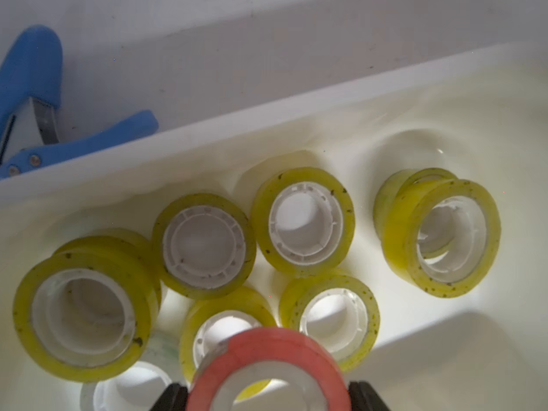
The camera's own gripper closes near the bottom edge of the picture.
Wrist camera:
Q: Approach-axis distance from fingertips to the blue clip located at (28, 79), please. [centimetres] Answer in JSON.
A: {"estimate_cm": 5.9}
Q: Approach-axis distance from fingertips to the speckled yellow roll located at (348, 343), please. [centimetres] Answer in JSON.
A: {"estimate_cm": 4.5}
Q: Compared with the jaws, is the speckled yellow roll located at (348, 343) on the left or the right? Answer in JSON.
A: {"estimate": "right"}
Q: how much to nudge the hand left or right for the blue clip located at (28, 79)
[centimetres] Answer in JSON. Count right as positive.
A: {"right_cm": -9.0}
